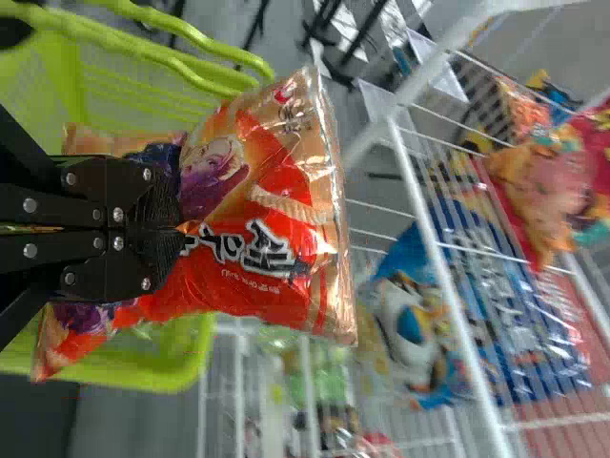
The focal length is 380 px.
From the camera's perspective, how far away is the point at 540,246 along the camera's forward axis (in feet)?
1.389

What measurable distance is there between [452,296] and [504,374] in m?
0.174

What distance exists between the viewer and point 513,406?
414mm

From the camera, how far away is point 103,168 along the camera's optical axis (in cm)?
12.5

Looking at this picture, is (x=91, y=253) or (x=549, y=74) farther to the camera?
(x=549, y=74)

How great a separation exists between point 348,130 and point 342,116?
0.103 metres

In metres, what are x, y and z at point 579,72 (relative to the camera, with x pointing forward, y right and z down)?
(1.637, 1.191, -0.682)

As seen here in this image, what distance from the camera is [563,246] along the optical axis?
0.413 meters

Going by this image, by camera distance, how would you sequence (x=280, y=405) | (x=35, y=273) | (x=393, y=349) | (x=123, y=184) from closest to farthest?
(x=35, y=273) < (x=123, y=184) < (x=393, y=349) < (x=280, y=405)

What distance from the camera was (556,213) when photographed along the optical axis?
0.412 metres

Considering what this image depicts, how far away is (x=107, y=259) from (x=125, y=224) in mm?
16

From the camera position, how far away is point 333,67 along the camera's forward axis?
7.857 feet

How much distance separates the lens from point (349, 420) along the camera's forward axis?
75.2 cm

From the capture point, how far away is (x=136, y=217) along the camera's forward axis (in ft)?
0.492

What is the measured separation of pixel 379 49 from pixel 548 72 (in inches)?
57.35

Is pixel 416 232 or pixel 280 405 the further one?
pixel 280 405

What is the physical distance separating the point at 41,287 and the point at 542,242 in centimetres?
46.3

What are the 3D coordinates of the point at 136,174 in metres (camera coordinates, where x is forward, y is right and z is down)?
(0.143, -0.066, -0.020)

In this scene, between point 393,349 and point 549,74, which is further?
point 549,74

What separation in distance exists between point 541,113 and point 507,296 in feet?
3.092

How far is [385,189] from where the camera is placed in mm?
1985

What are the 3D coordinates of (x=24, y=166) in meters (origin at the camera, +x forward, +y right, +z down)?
(0.102, -0.078, -0.017)

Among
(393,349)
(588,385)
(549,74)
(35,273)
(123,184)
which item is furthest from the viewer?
(549,74)
